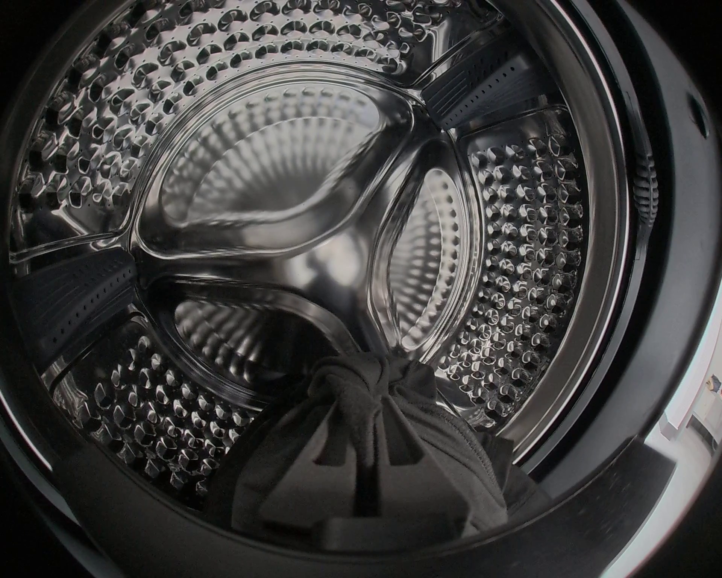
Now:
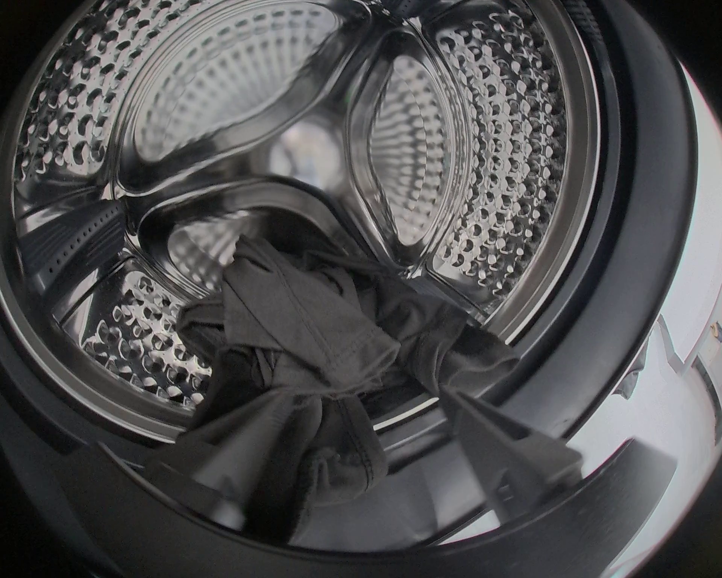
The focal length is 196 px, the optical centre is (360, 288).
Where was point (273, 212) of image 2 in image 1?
[284, 314]
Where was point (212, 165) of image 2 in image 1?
[236, 256]
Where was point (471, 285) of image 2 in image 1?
[465, 400]
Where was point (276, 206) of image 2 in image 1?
[290, 310]
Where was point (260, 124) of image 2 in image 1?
[289, 230]
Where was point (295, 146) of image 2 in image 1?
[320, 259]
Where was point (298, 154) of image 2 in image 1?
[321, 267]
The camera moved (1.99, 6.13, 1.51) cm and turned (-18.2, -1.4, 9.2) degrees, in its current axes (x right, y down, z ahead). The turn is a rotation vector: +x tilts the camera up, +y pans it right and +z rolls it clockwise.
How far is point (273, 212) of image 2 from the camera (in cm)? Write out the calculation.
Same point in image 1: (284, 314)
Lens distortion: too large to triangulate
Estimated depth: about 20.8 cm
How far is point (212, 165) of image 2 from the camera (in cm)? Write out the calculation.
Same point in image 1: (236, 256)
Lens distortion: too large to triangulate
Estimated depth: about 15.3 cm
